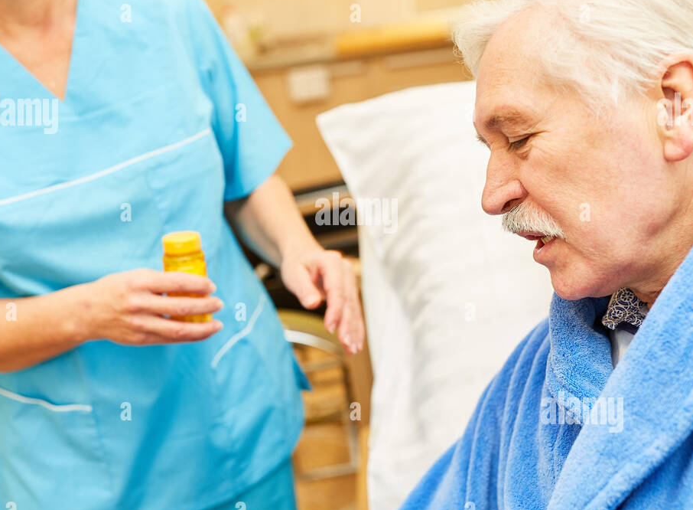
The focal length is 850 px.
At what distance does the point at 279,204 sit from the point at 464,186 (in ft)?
1.09

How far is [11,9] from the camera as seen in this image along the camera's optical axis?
1.05m

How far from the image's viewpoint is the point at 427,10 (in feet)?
14.4

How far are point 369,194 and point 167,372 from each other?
593mm

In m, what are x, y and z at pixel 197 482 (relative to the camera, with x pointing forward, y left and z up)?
(1.17, 0.20, -0.31)

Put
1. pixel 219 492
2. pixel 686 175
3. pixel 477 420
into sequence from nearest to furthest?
1. pixel 686 175
2. pixel 477 420
3. pixel 219 492

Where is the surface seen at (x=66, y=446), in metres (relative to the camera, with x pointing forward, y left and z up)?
(1.12, 0.37, -0.25)

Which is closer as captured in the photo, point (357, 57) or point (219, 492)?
point (219, 492)

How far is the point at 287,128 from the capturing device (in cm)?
396

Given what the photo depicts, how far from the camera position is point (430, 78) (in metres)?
3.92

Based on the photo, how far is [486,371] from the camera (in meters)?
1.24

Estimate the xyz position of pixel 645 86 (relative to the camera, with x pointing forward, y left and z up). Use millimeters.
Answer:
(720, -256, 144)

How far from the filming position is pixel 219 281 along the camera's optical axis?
117 centimetres

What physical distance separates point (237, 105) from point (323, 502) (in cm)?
134

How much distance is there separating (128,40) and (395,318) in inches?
26.1

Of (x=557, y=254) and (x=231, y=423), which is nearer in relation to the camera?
(x=557, y=254)

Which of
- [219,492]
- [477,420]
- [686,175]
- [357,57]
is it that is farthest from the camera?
[357,57]

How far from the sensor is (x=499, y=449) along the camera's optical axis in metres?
0.93

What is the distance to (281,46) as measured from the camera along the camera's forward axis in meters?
4.48

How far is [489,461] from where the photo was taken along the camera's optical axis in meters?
0.94

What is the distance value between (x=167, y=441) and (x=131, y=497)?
0.09 meters

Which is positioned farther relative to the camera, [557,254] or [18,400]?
[18,400]

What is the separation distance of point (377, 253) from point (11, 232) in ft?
2.30
